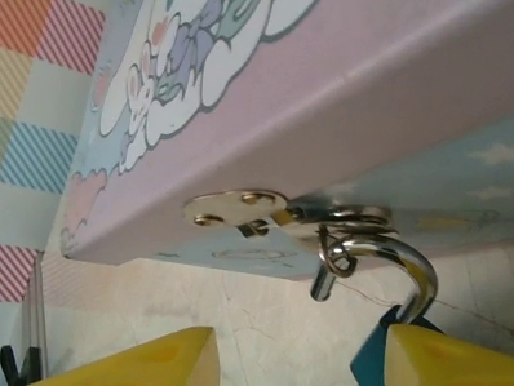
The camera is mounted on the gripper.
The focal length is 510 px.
Approach-axis distance from fingertips to the padlock near (371,359), please. A rough figure will do.
0.01 meters
how much do we shift the wrist sideways to center the fingers on the brass-coloured hasp near (242,211)
A rough figure will do.
0.01 meters left
Work out how far the brass-coloured hasp near (242,211) is from the camera's viewpoint.
A. 0.02 meters
B. 0.05 meters
C. 0.08 meters
D. 0.15 meters
C.
Looking at this frame, should the TCP go left to align with the padlock near (371,359)?
A. Yes
B. No
B.
